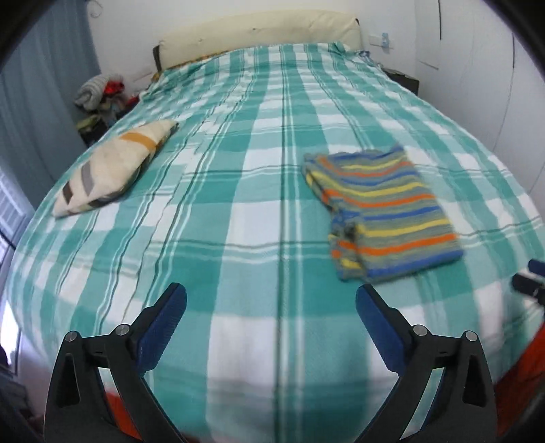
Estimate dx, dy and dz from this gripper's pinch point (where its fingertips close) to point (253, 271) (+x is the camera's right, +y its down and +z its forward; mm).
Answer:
(-20, 22, 124)

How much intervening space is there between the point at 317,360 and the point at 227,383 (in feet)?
0.318

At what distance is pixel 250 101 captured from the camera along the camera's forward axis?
28.00 inches

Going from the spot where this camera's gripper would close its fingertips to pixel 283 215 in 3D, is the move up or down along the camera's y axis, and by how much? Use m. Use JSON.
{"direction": "up", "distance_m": 0.050}

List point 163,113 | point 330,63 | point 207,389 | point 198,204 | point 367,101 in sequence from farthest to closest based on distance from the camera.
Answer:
point 330,63 → point 163,113 → point 367,101 → point 198,204 → point 207,389

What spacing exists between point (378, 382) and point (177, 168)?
0.507 metres

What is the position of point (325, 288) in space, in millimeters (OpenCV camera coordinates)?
(64, 72, 228)

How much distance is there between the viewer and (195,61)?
1.170 m

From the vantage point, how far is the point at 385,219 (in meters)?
0.251

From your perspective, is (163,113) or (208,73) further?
(208,73)

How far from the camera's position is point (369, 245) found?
0.225 m

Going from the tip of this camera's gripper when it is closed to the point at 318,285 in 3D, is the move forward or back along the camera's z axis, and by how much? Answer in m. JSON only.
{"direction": "forward", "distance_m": 0.100}

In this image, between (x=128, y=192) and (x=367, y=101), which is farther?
(x=367, y=101)

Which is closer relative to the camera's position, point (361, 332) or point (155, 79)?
point (361, 332)

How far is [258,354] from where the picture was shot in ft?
0.623

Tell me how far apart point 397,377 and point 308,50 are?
5.489 ft

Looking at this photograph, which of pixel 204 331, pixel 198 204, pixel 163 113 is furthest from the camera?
pixel 163 113

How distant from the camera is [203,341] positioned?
20.0 cm

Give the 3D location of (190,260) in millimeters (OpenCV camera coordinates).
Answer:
(-108, 47, 271)

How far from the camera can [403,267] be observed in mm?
207

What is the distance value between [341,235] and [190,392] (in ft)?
0.854

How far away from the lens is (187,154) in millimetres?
458

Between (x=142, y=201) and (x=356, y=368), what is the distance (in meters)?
0.444

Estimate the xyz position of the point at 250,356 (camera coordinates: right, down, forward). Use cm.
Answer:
(-2.0, 13.7, 18.9)

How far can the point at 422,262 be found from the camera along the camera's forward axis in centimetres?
20.6

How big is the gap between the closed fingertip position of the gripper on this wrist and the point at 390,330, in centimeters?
8.0

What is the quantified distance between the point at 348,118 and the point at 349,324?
527mm
